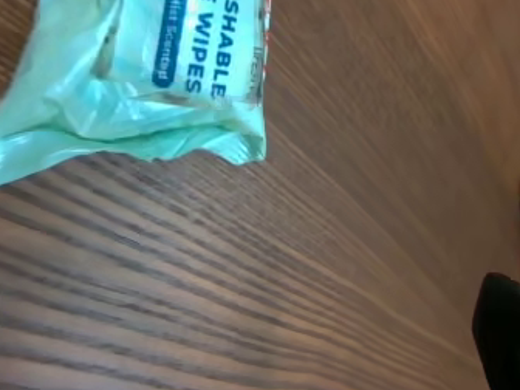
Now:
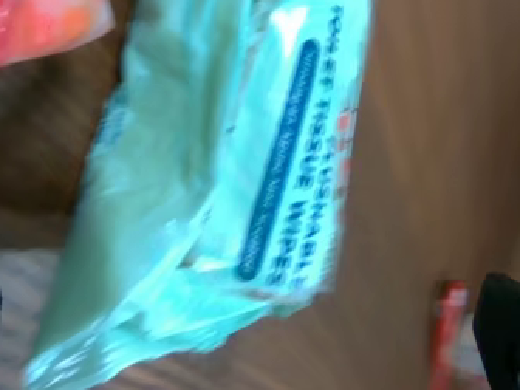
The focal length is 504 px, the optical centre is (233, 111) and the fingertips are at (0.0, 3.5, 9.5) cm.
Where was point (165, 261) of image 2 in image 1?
[78, 66]
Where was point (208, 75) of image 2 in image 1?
out of view
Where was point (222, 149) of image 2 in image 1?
out of view
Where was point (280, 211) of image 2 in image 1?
[186, 22]
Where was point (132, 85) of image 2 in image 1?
out of view
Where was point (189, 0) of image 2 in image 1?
out of view
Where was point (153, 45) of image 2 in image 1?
out of view
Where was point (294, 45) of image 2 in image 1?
out of view
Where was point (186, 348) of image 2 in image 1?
[118, 151]
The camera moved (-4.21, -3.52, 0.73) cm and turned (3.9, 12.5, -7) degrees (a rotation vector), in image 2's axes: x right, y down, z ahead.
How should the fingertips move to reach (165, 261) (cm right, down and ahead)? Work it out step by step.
Match in image 1: (78, 66)
Lens distortion: small
Without the rotation = (78, 66) rotated by (-3.9, -12.5, 7) degrees = (-46, 70)
Shift in x = -46 - 165 = -211 px
Pixels from centre = -46 - 233 = -279 px
Depth = (focal length * move right - pixels from centre * move ahead) / shift = (504 * (-4.21) - (-279) * 0.73) / (-211) = (-2121.84 - (-203.67)) / (-211) = -1918.17 / (-211) = 9.1 cm
Right of the camera = (x - centre x) * depth / focal length = (165 - 233) * 9.1 / 504 = -1.2 cm
Down from the camera = (y - centre y) * depth / focal length = (261 - 111) * 9.1 / 504 = 2.7 cm
Offset = (right, down, depth) - fingertips = (-1.2, 2.7, 9.1) - (0.0, 3.5, 9.5) = (-1.2, -0.8, -0.4) cm
Is that point where the fingertips would close? yes
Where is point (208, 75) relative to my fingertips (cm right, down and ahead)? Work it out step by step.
Match in image 1: out of view, so can't triangulate
Depth ~ 9.9 cm
Right of the camera = (x - centre x) * depth / focal length = (208 - 233) * 9.9 / 504 = -0.5 cm
Down from the camera = (y - centre y) * depth / focal length = (75 - 111) * 9.9 / 504 = -0.7 cm
Offset = (right, down, depth) - fingertips = (-0.5, -0.7, 9.9) - (0.0, 3.5, 9.5) = (-0.5, -4.2, 0.4) cm
Is that point where the fingertips would close? no
